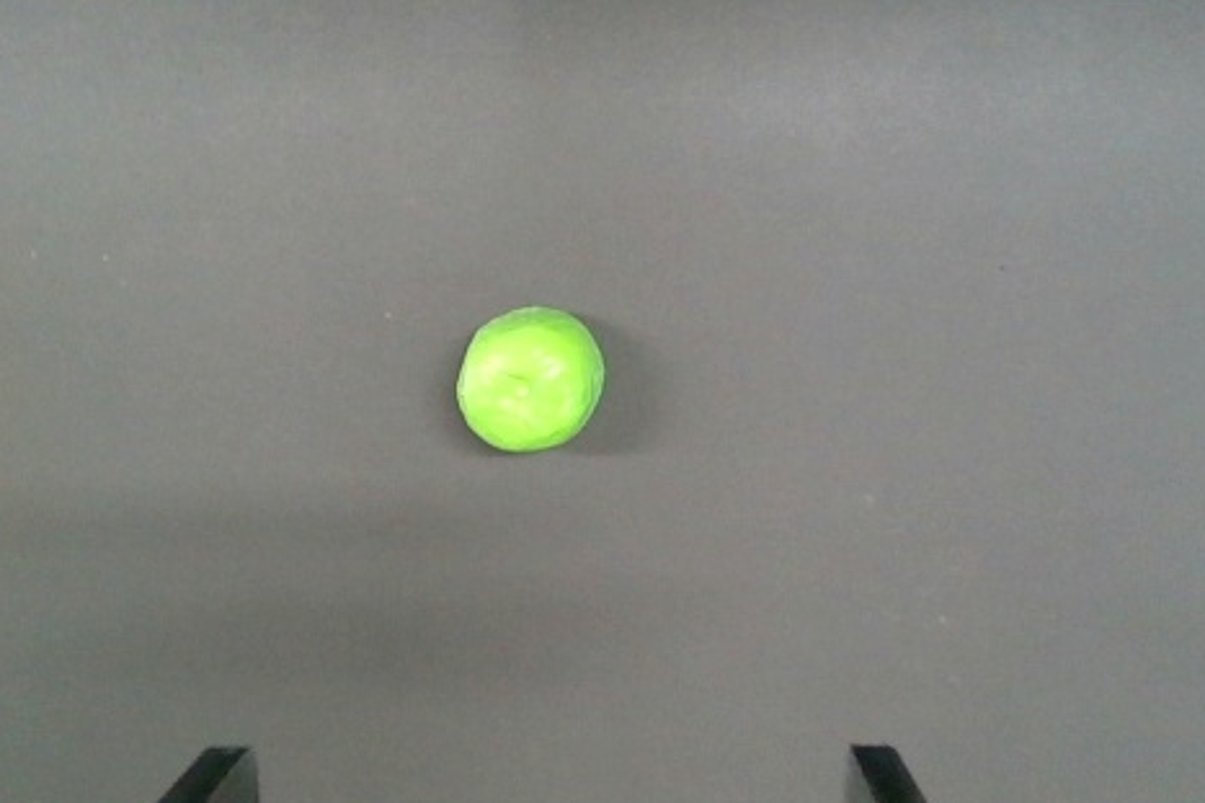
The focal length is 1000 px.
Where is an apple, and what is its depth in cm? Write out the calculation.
Position in the image: (532, 383)
Edges: (512, 453), (549, 308)
Apparent size = √((549 − 512)² + (453 − 308)²) = 150 px
True size ≈ 7.7 cm
Depth = focal length × true size ÷ apparent size = 1000 × 7.7 ÷ 150 = 51.3 cm
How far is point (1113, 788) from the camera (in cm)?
59.0
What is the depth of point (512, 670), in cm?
59.3
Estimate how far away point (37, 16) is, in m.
0.53
